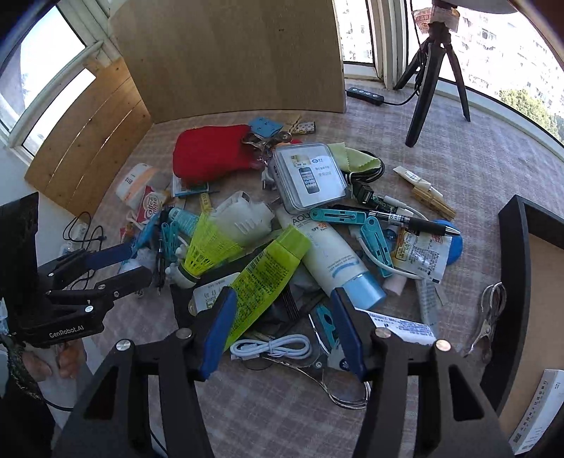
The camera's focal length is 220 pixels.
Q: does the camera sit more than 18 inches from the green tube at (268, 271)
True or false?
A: False
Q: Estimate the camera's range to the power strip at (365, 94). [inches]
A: 11.5
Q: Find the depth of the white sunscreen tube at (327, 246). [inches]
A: 7.7
